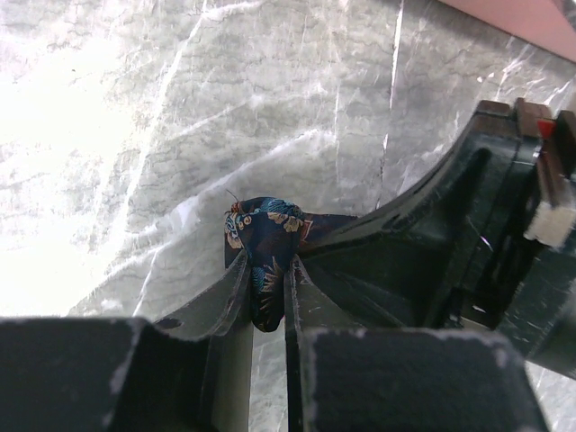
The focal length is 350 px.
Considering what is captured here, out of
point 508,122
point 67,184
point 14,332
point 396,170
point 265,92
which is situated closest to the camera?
point 14,332

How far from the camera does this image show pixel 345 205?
206 mm

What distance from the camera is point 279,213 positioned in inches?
4.72

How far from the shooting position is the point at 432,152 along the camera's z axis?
8.85 inches

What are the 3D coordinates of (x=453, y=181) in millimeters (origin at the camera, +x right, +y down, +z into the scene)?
(47, -10, 98)

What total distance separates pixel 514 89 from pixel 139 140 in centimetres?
24.7

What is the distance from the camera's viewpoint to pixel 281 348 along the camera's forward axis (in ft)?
0.67

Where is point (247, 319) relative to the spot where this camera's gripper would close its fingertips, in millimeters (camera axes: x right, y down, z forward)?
(-5, 11, -49)

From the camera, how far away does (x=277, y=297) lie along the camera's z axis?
4.76 inches

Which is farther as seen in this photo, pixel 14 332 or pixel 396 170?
pixel 396 170

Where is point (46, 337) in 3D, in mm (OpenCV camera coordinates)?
(-23, 11, 33)

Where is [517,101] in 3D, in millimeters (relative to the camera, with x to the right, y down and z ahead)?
(78, -40, 118)

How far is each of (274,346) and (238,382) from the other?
0.12 m

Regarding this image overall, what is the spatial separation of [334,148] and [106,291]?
5.44 inches

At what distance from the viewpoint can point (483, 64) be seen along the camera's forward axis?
0.23 meters

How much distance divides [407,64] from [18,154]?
205mm

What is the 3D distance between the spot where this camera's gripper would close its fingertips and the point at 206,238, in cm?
4.7

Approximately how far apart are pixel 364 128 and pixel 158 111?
112 mm

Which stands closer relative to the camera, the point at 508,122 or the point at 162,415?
the point at 162,415

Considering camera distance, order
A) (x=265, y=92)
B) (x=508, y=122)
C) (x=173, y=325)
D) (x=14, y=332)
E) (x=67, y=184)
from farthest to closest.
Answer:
(x=265, y=92), (x=67, y=184), (x=508, y=122), (x=173, y=325), (x=14, y=332)

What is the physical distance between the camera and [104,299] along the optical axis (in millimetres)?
166

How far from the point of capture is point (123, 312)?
0.17m

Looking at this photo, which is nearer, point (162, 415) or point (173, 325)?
point (162, 415)

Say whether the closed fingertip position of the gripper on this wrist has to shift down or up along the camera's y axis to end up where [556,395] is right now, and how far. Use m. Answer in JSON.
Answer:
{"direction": "down", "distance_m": 0.144}

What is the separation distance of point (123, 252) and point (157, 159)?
0.153 feet

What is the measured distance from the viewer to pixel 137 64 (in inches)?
6.17

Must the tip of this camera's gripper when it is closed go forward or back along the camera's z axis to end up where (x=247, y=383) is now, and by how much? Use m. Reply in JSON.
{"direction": "back", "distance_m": 0.047}
